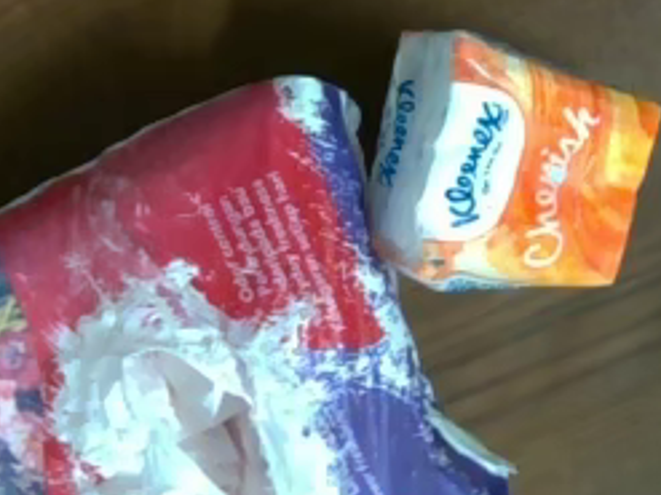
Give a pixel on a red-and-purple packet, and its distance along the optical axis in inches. [196, 421], 7.6 inches
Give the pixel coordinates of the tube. I'd need a view that shows the tube, and this one doesn't.
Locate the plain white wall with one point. I can't answer that: there isn't a plain white wall in the photo.
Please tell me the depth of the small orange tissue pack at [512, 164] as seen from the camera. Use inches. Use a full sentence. The range from the camera to the small orange tissue pack at [512, 164] is 8.0 inches.
